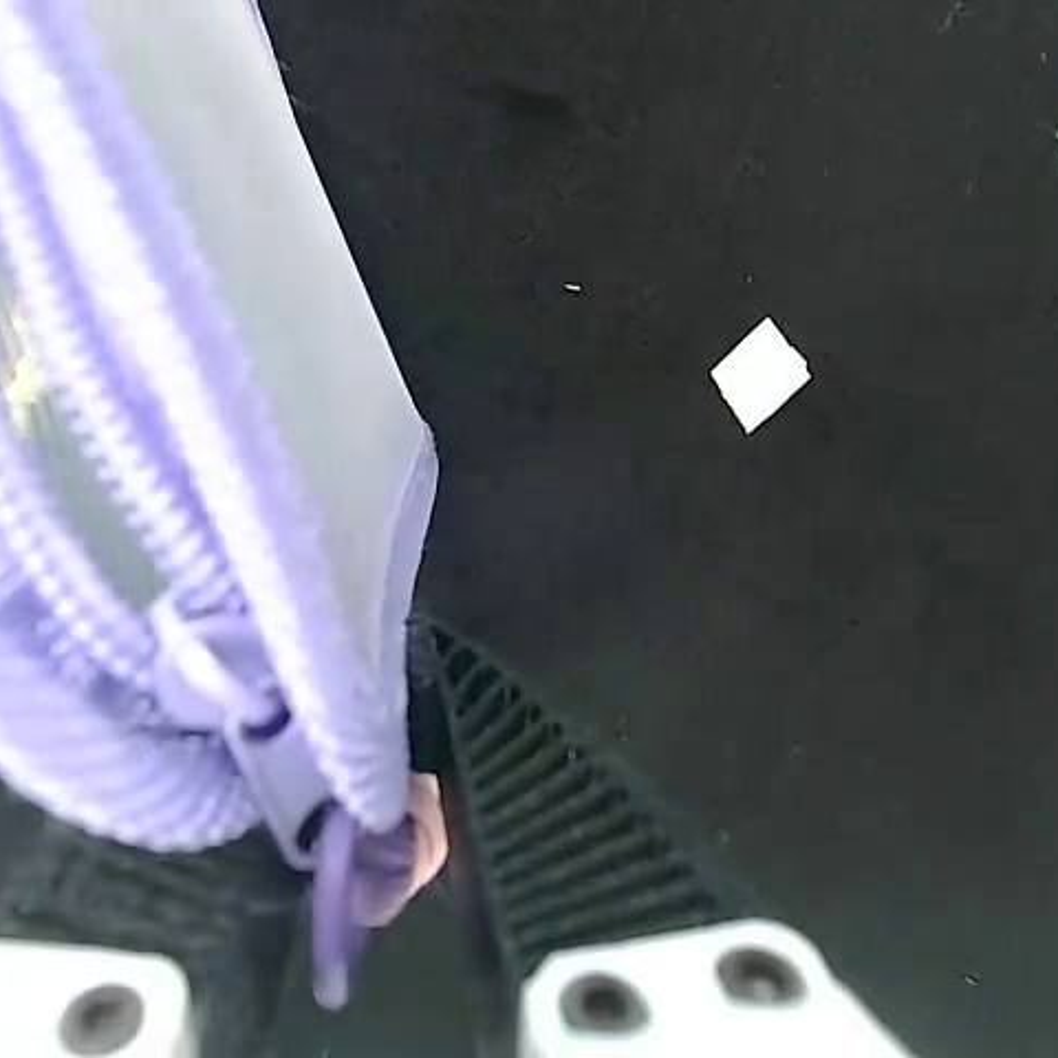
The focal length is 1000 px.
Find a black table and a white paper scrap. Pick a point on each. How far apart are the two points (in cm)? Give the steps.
Black table: pixel (807, 179), depth ~ 27.2 cm
White paper scrap: pixel (761, 371), depth ~ 27.9 cm
Difference across the image ~ 5.2 cm
Depth difference = 27.9 - 27.2 = 0.7 cm
Distance = sqrt(difference across the image**2 + depth difference**2) = sqrt(5.2**2 + 0.7**2) = 5.2 cm
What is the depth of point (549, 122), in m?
0.261
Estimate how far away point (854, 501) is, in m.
0.288
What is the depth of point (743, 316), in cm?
27.7
